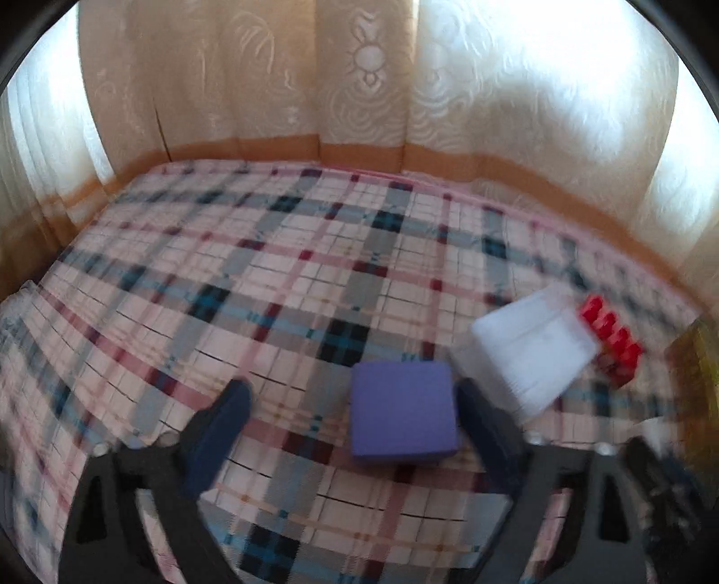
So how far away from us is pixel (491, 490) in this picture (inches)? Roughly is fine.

3

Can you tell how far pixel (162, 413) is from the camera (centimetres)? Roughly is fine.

10

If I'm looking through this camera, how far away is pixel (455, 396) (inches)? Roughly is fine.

4

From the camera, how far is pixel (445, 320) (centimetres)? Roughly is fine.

14

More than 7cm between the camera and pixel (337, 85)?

yes

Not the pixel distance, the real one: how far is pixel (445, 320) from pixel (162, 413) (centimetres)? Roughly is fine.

16

